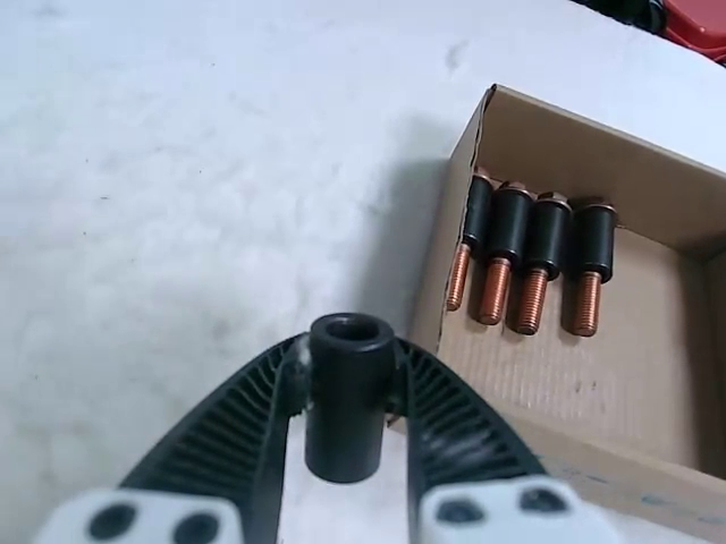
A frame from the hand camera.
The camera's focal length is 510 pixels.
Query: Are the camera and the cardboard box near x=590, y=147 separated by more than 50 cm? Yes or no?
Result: No
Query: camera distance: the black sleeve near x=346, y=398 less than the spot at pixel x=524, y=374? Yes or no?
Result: Yes
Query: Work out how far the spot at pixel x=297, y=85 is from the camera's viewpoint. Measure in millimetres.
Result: The spot at pixel x=297, y=85 sits about 267 mm away.
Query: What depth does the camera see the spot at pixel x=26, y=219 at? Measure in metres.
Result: The spot at pixel x=26, y=219 sits about 0.199 m away.
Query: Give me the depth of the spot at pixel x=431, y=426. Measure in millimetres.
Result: That's 97 mm.
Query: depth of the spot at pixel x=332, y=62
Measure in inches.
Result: It's about 11.1 in away.
